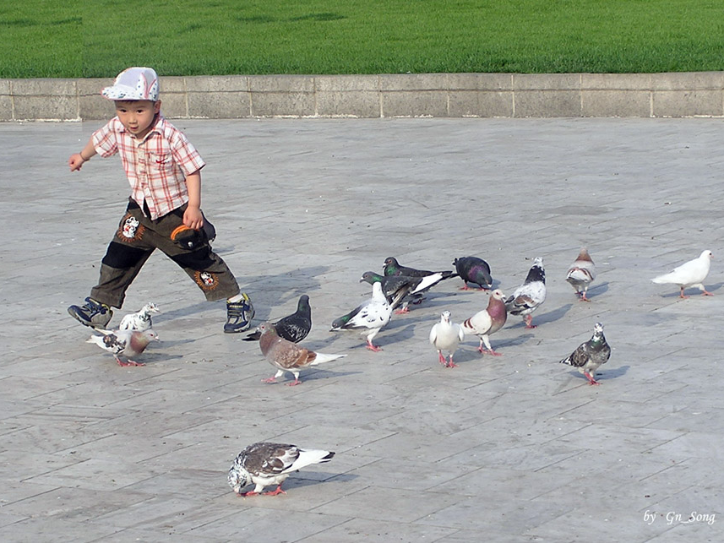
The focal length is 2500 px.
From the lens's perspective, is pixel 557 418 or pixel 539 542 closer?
pixel 539 542

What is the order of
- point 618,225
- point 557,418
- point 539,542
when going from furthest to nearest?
point 618,225, point 557,418, point 539,542

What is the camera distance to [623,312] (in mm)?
14788

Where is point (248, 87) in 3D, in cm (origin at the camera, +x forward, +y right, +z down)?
(3271, -148, -241)

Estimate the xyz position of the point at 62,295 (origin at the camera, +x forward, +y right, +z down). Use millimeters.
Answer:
(16342, -1958, 155)

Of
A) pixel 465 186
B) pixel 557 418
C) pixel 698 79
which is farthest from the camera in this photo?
pixel 698 79

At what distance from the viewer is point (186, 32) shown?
41577mm

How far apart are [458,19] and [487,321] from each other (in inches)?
1129

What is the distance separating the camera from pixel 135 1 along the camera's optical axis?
150 feet

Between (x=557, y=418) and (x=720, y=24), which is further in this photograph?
(x=720, y=24)

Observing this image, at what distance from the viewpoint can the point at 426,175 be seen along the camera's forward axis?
957 inches

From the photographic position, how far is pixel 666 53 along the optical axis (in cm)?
3294

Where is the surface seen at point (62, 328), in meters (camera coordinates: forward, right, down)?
(15.00, -1.80, 0.34)

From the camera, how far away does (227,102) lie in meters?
32.9

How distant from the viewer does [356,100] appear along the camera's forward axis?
1265 inches

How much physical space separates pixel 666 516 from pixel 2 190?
630 inches

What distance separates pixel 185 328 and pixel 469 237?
4.31 m

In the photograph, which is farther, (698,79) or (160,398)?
(698,79)

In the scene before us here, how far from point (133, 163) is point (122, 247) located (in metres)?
0.75

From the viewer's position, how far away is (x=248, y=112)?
33.0 meters

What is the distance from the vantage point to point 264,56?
121ft

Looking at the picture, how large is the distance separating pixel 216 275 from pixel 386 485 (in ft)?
16.1

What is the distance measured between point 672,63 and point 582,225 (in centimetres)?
1282
